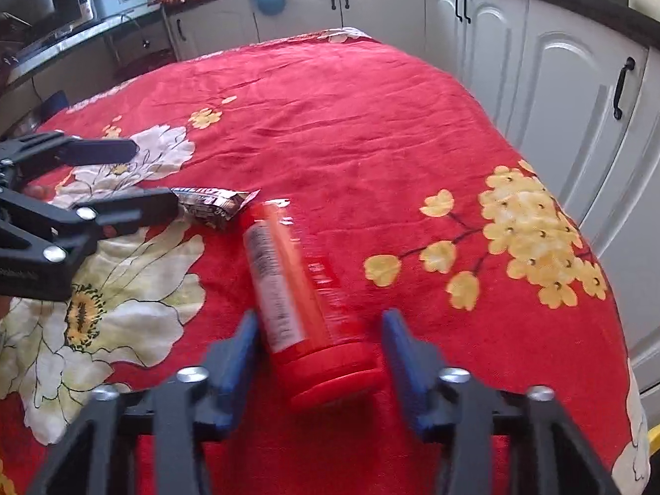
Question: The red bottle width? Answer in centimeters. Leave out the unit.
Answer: 3.0

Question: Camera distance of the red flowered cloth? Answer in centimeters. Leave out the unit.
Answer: 14.6

